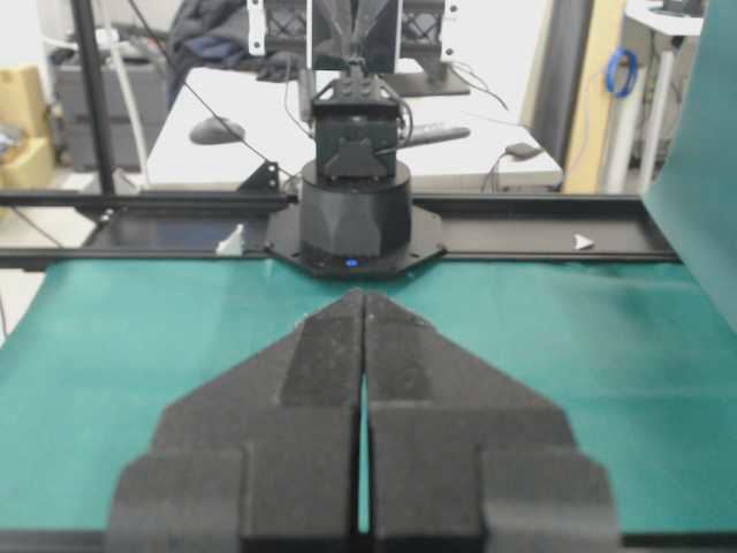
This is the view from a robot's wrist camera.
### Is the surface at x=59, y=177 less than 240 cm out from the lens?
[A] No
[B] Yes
A

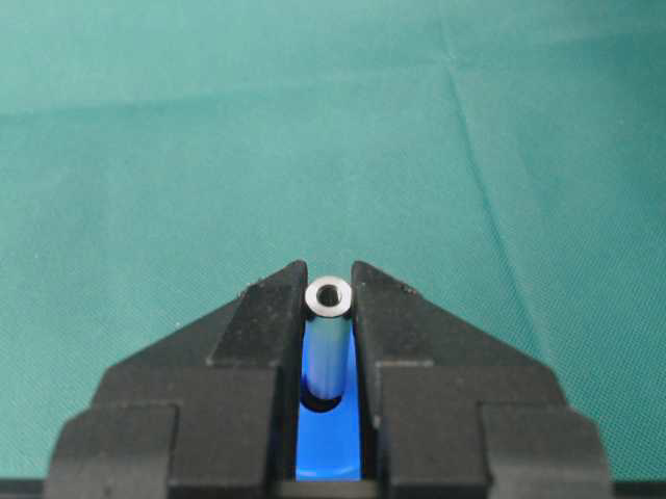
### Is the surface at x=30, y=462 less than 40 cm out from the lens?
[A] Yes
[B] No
A

